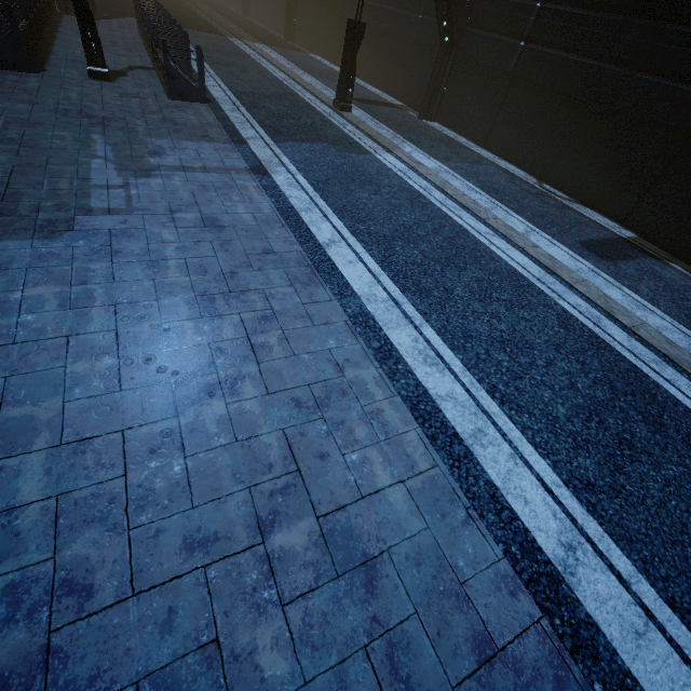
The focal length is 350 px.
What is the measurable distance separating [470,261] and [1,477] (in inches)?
260

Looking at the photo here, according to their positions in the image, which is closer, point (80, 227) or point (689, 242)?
point (80, 227)

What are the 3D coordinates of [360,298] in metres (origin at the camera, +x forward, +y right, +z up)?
(4.86, 0.21, 0.66)

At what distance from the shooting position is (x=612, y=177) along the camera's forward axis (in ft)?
32.3

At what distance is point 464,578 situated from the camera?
2.62 metres

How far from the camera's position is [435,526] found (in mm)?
2854

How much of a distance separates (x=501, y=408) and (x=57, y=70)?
44.9 ft

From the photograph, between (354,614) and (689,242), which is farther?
(689,242)

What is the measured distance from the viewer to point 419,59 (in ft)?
50.5

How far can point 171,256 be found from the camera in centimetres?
466

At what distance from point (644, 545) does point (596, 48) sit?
1252 centimetres

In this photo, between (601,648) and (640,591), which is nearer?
(601,648)

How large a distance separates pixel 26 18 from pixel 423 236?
502 inches

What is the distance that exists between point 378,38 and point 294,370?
2114 cm

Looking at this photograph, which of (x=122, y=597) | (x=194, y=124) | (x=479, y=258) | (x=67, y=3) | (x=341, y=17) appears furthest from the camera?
(x=341, y=17)

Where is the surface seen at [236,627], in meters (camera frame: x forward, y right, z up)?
(2.16, -0.68, -1.77)

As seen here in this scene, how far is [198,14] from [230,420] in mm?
35159

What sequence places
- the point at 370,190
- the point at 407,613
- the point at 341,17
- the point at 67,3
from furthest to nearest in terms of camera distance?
the point at 341,17, the point at 67,3, the point at 370,190, the point at 407,613

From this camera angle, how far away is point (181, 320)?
3.89 meters

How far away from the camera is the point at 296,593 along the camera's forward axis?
92.5 inches

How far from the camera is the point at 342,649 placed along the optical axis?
7.20ft

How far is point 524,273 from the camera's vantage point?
645 cm

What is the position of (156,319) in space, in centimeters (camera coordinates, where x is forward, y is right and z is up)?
(383, -210, 29)
